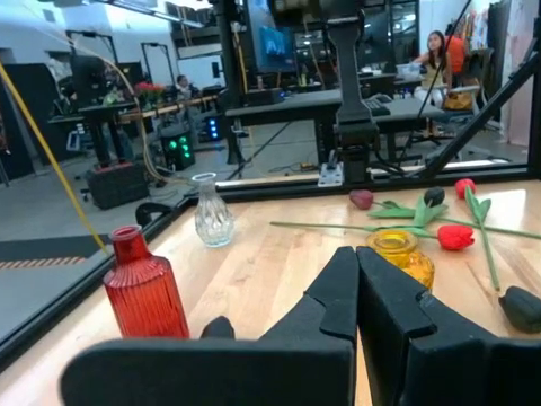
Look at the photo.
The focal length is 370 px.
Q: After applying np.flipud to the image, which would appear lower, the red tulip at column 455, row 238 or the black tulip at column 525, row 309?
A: the red tulip
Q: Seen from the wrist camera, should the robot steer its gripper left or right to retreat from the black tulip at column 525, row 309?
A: left
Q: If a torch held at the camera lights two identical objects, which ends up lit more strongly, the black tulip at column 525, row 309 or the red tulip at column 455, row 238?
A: the black tulip
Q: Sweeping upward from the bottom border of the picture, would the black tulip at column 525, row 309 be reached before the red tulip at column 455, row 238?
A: yes
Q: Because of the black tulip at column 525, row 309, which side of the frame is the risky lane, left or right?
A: right
